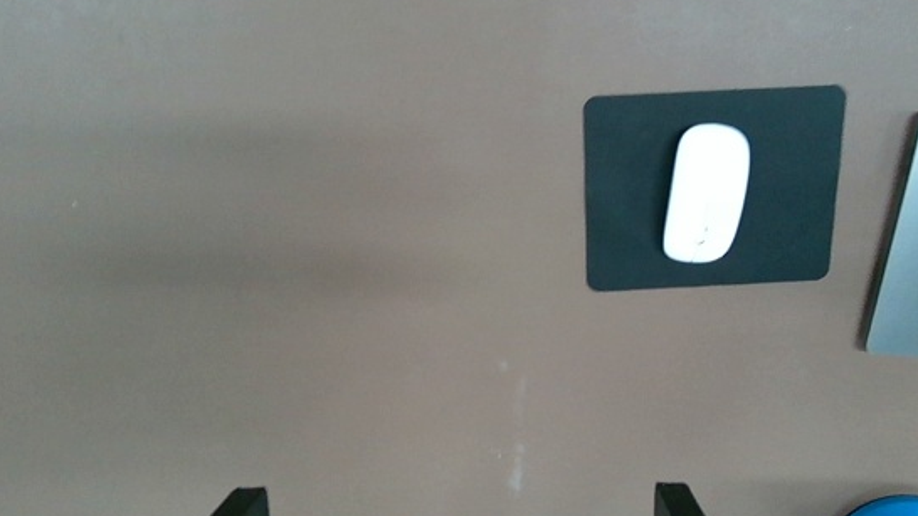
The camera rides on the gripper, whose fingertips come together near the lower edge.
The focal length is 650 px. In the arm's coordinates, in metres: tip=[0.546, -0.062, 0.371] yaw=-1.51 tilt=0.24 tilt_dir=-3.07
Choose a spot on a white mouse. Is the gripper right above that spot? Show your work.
White mouse: at (712, 167)
Spot straight below the gripper: (489, 177)
Error right in the image ≈ 0.173 m
Error up in the image ≈ 0.009 m
Image right, in the arm's axes = (cos(yaw), sin(yaw)) = (cos(-1.51), sin(-1.51)) = (0.061, -0.998)
Image up, in the arm's axes = (-sin(yaw), cos(yaw)) = (0.998, 0.061)
Move = error right × image right + error up × image up = 0.173 × (0.061, -0.998) + 0.009 × (0.998, 0.061) = (0.020, -0.172) m
New position = tip + move = (0.546, -0.062) + (0.020, -0.172) = (0.566, -0.234) m
Distance to move = √(0.020² + (-0.172)²) = 0.173 m
Lined up (within 0.02 m)? 0.173 ≥ 0.02, so no
